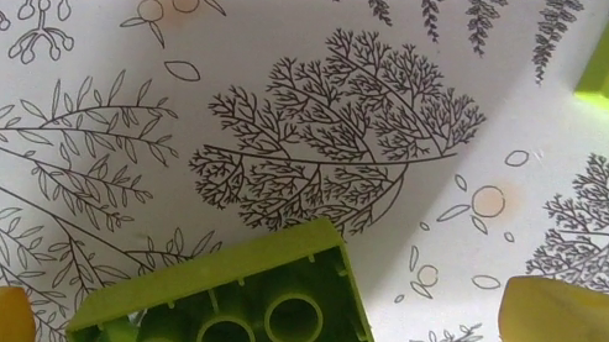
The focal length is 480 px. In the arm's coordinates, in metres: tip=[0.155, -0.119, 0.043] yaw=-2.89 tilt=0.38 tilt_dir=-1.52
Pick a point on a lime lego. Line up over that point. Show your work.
Lime lego: pixel (227, 335)
Going straight down, the gripper lands at: (259, 275)
Offset right in the image ≈ -0.007 m
Offset up in the image ≈ -0.016 m
Image right, in the arm's axes = (cos(yaw), sin(yaw)) = (cos(-2.89), sin(-2.89)) = (-0.969, -0.249)
Image up, in the arm's axes = (-sin(yaw), cos(yaw)) = (0.249, -0.969)
Move = offset right · image right + offset up · image up = -0.007 · (-0.969, -0.249) + (-0.016) · (0.249, -0.969) = (0.003, 0.017) m
Target = tip + move = (0.155, -0.119) + (0.003, 0.017) = (0.158, -0.102) m
Length of the move = √(0.003² + 0.017²) = 0.017 m
Lined up to begin with (within 0.02 m)? 0.017 < 0.02, so yes
